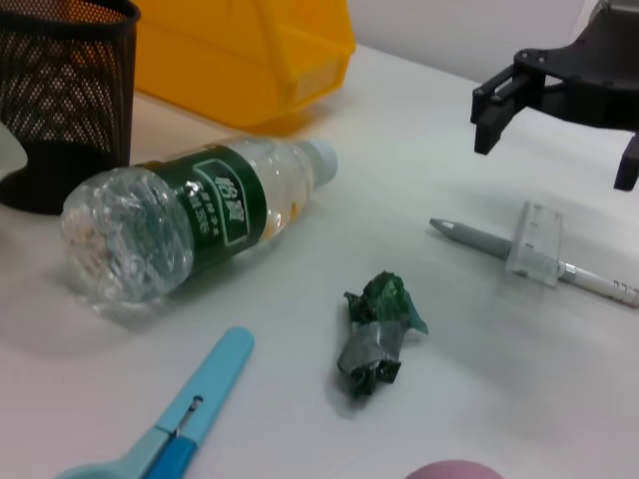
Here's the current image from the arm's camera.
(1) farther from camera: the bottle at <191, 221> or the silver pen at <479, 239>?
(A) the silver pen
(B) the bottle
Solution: A
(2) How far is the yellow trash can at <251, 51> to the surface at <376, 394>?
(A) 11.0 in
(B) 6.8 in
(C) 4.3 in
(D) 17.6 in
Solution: A
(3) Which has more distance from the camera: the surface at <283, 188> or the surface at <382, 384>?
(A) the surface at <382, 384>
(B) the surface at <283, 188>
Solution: B
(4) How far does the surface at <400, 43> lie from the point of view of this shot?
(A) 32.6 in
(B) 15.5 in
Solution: A
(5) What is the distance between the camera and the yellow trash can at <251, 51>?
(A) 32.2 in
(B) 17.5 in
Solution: B
